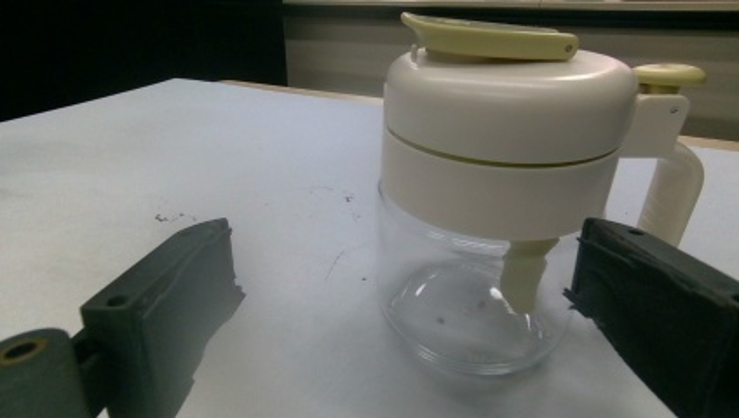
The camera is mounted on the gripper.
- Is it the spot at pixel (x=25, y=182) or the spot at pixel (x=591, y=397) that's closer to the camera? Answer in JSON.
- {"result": "spot at pixel (x=591, y=397)"}
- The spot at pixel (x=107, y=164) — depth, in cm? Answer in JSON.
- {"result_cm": 33.7}
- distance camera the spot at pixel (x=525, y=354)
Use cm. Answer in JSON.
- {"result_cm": 16.1}
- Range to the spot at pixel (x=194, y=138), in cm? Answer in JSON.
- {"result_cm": 38.8}
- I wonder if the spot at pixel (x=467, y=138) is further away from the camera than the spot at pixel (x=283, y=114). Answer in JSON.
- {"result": false}
